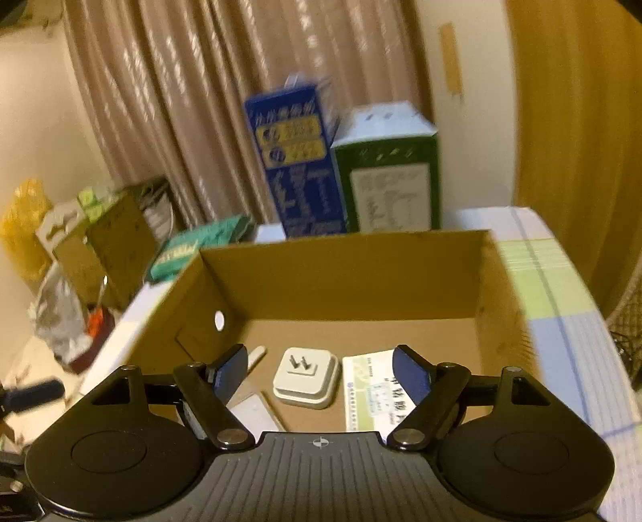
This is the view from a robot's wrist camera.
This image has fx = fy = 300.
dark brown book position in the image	Dark brown book not found.
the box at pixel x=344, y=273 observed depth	0.32 m.
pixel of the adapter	x=306, y=378
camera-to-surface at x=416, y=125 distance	0.33 m.
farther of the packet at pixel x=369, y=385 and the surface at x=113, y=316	The surface at x=113, y=316.
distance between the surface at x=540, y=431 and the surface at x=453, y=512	0.03 m.
